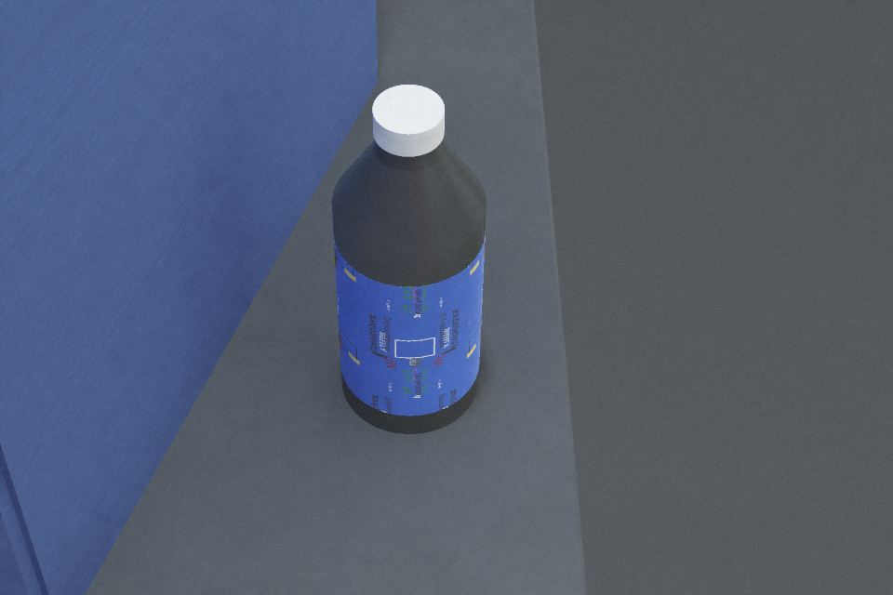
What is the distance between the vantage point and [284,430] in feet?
2.687

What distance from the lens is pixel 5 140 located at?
0.576 m

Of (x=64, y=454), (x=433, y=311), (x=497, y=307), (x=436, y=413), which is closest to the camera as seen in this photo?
(x=64, y=454)

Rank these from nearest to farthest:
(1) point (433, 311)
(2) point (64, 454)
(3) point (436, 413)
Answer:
(2) point (64, 454)
(1) point (433, 311)
(3) point (436, 413)

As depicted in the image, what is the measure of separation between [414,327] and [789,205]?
1.354m

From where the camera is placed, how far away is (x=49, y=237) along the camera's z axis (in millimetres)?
629

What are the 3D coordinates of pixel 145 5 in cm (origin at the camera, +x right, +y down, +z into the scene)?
(-11.6, -11.3, 65.4)

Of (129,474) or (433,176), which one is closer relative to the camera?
(433,176)

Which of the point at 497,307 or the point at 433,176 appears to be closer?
the point at 433,176

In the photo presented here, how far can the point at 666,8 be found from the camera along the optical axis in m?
2.271

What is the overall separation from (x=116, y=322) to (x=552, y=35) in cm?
158.8

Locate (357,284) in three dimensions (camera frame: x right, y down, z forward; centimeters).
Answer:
(-3.9, -0.6, 74.8)

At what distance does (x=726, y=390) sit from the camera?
1.853m

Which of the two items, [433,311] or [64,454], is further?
[433,311]

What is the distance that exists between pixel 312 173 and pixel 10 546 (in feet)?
0.993

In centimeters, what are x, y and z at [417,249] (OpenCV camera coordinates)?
(-1.2, -2.0, 72.1)

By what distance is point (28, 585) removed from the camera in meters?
0.705

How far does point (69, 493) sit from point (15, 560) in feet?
0.124

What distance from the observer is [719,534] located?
173.2cm

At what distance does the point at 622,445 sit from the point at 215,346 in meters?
1.021

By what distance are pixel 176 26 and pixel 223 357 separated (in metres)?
0.213

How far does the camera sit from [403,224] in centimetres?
71.7

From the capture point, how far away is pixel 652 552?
1717 mm
